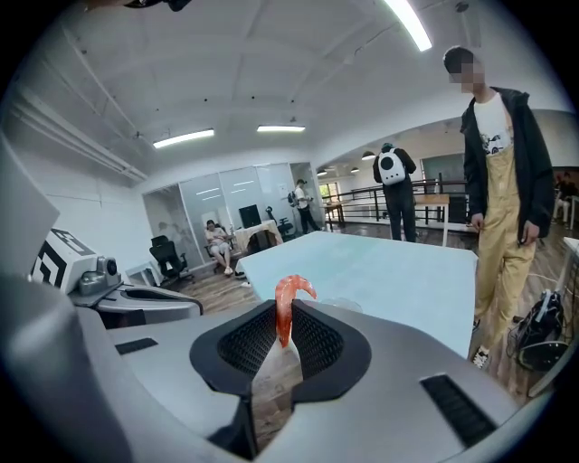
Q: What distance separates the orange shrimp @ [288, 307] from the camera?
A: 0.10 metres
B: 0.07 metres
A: A
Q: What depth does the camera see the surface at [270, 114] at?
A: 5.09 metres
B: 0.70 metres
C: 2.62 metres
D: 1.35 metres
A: C
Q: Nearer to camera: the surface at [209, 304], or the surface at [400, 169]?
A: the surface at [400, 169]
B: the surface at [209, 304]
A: A
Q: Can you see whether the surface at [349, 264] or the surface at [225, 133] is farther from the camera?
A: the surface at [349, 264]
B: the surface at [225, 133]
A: B
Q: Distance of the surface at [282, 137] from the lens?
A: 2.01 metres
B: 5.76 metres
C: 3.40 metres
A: C
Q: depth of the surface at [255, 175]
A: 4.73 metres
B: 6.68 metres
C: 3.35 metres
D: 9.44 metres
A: C
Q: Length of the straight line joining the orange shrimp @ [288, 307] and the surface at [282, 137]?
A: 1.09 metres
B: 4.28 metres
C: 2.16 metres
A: B
